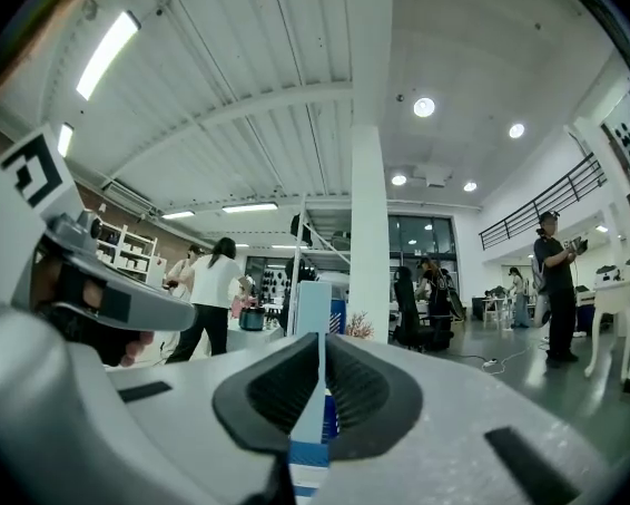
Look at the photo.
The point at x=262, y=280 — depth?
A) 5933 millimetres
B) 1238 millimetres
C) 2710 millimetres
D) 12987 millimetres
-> A) 5933 millimetres
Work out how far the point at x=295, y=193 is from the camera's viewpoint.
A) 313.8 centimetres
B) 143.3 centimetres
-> A) 313.8 centimetres
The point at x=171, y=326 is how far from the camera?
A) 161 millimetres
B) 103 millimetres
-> B) 103 millimetres
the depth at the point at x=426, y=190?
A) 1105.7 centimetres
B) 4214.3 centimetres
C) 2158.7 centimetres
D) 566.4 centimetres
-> D) 566.4 centimetres
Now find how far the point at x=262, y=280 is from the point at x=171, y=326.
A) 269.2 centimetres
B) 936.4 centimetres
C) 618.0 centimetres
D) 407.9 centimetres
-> C) 618.0 centimetres
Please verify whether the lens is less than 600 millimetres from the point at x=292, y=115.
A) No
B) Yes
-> A) No
